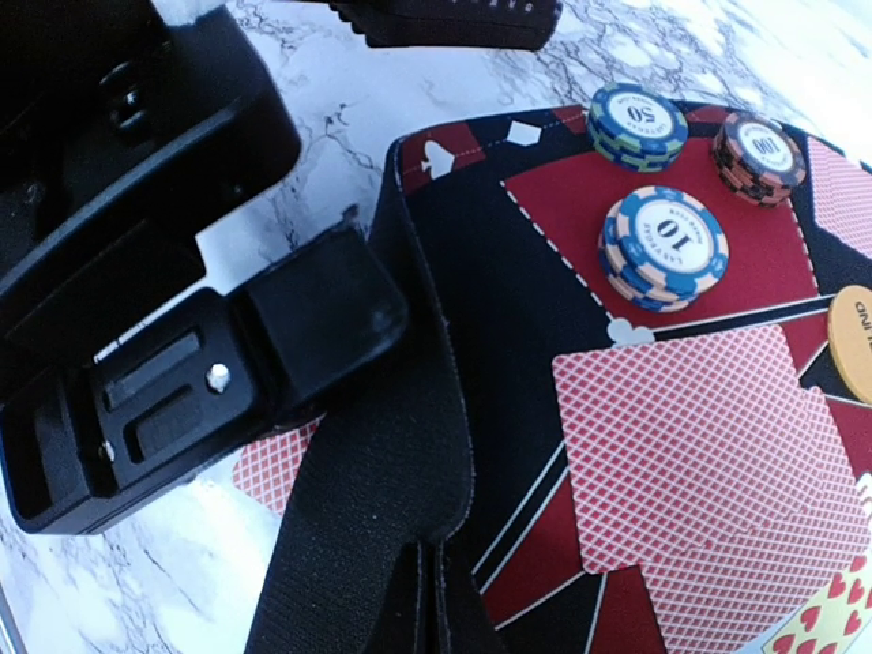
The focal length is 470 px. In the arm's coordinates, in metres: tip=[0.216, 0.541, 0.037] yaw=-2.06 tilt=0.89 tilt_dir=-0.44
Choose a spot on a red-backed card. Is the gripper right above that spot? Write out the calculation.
Red-backed card: pixel (688, 446)
Going straight down, the gripper lands at: (434, 556)
Gap right in the picture: about 0.075 m
Gap up in the picture: about 0.024 m
Picture right, in the arm's axes = (cos(yaw), sin(yaw)) = (cos(-2.06), sin(-2.06)) = (-0.470, -0.883)
Picture up, in the arm's axes = (-sin(yaw), cos(yaw)) = (0.883, -0.470)
Move = gap right * picture right + gap up * picture up = 0.075 * (-0.470, -0.883) + 0.024 * (0.883, -0.470) = (-0.014, -0.078) m
Target = tip + move = (0.216, 0.541) + (-0.014, -0.078) = (0.202, 0.463) m
Distance to move = sqrt((-0.014)^2 + (-0.078)^2) = 0.079 m
Lined up (within 0.02 m)? 0.079 >= 0.02, so no
